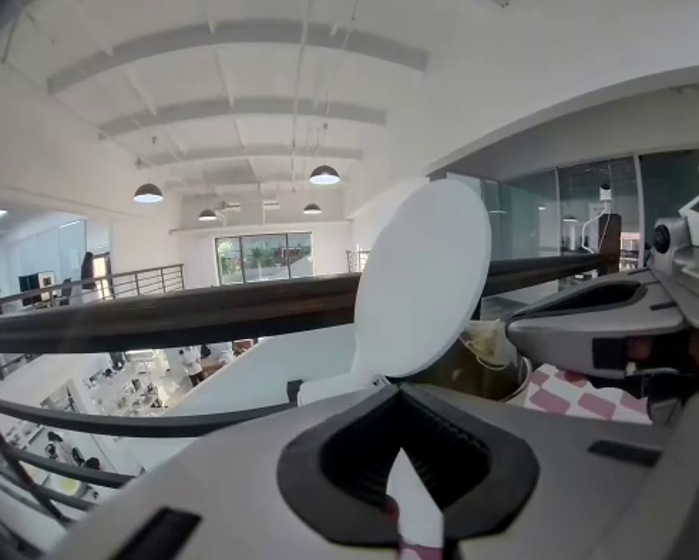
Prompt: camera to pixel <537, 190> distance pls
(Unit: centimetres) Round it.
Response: 271 centimetres.

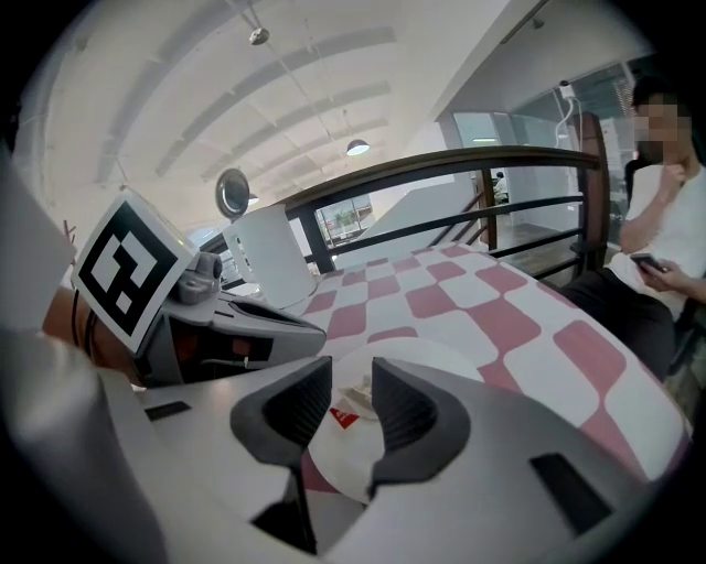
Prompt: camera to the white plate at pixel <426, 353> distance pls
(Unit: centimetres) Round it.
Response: 15 centimetres.

